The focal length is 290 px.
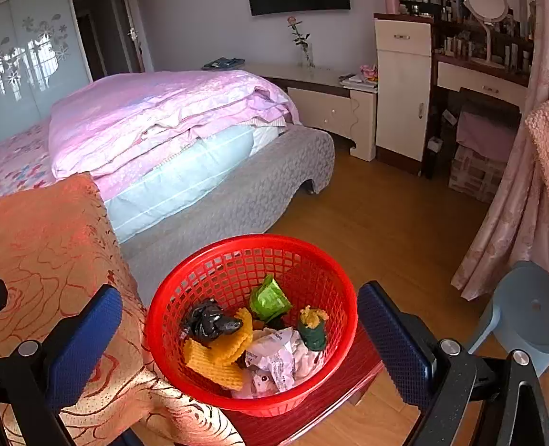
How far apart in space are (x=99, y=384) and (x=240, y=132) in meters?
0.936

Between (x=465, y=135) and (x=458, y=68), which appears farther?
(x=465, y=135)

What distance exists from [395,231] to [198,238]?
74.9 cm

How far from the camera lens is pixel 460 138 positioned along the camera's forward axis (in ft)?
3.780

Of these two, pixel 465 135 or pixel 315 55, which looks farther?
pixel 315 55

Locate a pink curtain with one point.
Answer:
(529, 197)

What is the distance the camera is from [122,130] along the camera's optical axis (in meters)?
0.738

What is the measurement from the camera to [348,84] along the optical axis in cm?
136.6

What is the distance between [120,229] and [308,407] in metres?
0.713

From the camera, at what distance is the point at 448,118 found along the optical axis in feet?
4.144

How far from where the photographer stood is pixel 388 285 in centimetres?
90.8

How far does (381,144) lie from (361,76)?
382 mm

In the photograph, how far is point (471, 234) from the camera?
1.020m

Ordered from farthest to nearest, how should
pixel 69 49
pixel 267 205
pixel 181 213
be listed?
pixel 69 49 > pixel 267 205 > pixel 181 213

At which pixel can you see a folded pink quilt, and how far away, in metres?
(166, 116), 0.809 metres

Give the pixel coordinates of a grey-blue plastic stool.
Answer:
(529, 307)

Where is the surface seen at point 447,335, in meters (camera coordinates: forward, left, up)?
(0.723, -0.525, -0.336)

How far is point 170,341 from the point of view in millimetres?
275

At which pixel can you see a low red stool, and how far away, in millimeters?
(319, 408), 337 millimeters

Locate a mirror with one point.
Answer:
(486, 3)

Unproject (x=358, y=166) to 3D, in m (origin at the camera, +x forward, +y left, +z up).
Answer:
(1.495, -0.451, 0.291)

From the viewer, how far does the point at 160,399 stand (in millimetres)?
192

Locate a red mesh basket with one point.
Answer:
(195,283)
